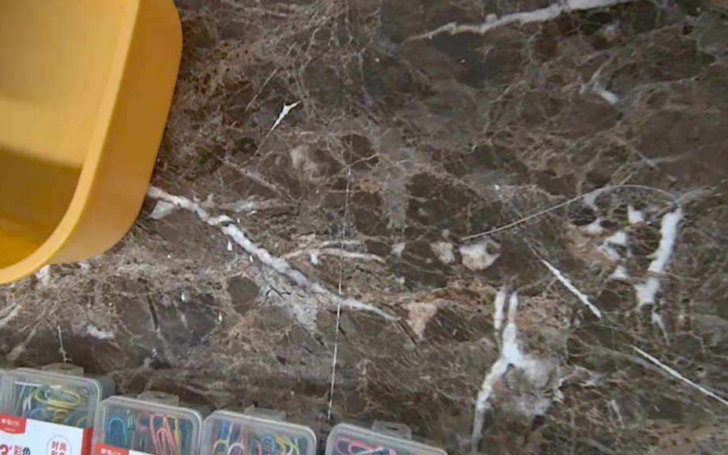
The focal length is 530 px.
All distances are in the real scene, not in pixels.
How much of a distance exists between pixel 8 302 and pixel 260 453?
0.165m

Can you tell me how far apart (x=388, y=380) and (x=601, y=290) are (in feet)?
0.317

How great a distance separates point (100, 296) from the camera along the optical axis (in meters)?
0.260

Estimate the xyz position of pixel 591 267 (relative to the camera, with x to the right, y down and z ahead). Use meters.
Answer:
(0.094, 0.016, 0.236)

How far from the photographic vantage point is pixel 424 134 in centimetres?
24.8

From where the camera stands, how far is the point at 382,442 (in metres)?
0.223

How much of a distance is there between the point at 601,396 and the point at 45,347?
0.269 meters

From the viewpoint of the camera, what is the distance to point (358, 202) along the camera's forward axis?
24.9cm

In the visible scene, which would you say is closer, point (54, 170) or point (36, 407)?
point (36, 407)

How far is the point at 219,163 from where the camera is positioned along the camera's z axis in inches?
10.13

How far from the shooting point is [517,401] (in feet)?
0.773

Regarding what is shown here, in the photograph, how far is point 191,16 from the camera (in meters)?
0.264

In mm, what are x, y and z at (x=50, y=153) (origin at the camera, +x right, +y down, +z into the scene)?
(-169, -37, 264)

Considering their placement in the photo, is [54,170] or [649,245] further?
[54,170]

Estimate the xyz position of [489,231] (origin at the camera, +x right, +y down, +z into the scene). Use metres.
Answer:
(0.053, 0.002, 0.241)

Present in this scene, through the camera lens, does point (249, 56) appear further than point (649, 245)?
Yes

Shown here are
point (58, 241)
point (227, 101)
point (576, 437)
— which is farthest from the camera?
point (227, 101)

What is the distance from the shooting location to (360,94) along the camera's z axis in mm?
252

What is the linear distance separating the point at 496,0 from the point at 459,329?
5.48 inches

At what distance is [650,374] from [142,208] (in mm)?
241

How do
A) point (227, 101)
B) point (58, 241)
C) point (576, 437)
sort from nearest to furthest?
point (58, 241) → point (576, 437) → point (227, 101)

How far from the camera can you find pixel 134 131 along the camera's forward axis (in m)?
0.221
